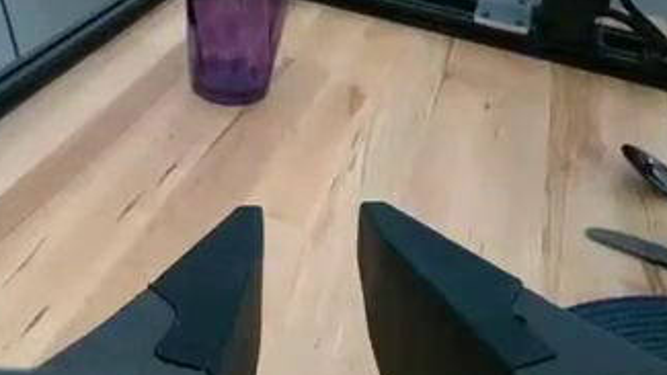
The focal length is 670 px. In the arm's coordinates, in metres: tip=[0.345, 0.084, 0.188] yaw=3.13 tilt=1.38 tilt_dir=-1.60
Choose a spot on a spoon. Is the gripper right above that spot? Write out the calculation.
Spoon: at (661, 177)
Spot straight below the gripper: below the image
Error right in the image ≈ 0.292 m
Error up in the image ≈ 0.294 m
Image right, in the arm's axes = (cos(yaw), sin(yaw)) = (cos(3.13), sin(3.13)) = (-1.000, 0.012)
Image up, in the arm's axes = (-sin(yaw), cos(yaw)) = (-0.012, -1.000)
Move = error right × image right + error up × image up = 0.292 × (-1.000, 0.012) + 0.294 × (-0.012, -1.000) = (-0.296, -0.290) m
New position = tip + move = (0.345, 0.084) + (-0.296, -0.290) = (0.049, -0.206) m
Distance to move = √((-0.296)² + (-0.290)²) = 0.414 m
Lined up (within 0.02 m)? 0.414 ≥ 0.02, so no
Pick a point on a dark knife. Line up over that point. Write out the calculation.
Dark knife: at (647, 251)
Spot straight below the gripper: below the image
Error right in the image ≈ 0.250 m
Error up in the image ≈ 0.227 m
Image right, in the arm's axes = (cos(yaw), sin(yaw)) = (cos(3.13), sin(3.13)) = (-1.000, 0.012)
Image up, in the arm's axes = (-sin(yaw), cos(yaw)) = (-0.012, -1.000)
Move = error right × image right + error up × image up = 0.250 × (-1.000, 0.012) + 0.227 × (-0.012, -1.000) = (-0.253, -0.224) m
New position = tip + move = (0.345, 0.084) + (-0.253, -0.224) = (0.092, -0.140) m
Distance to move = √((-0.253)² + (-0.224)²) = 0.338 m
Lined up already (within 0.02 m)? 0.338 ≥ 0.02, so no
